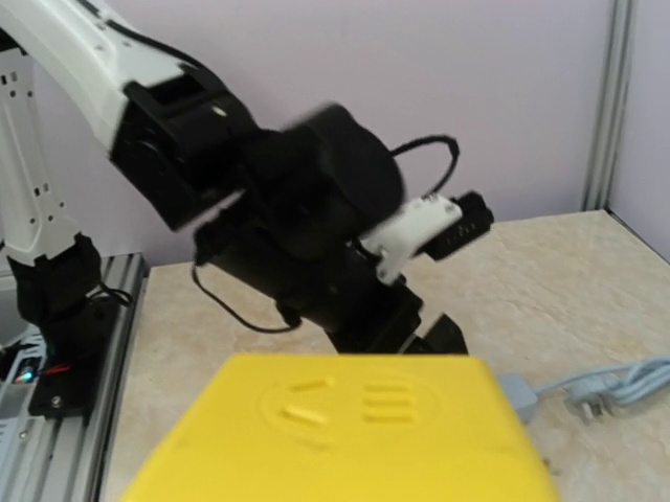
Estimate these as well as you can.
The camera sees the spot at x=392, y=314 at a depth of 0.331 m.
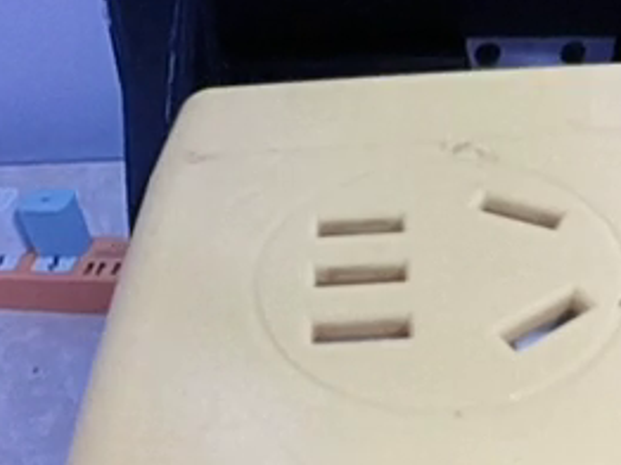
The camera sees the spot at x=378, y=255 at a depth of 0.067 m.
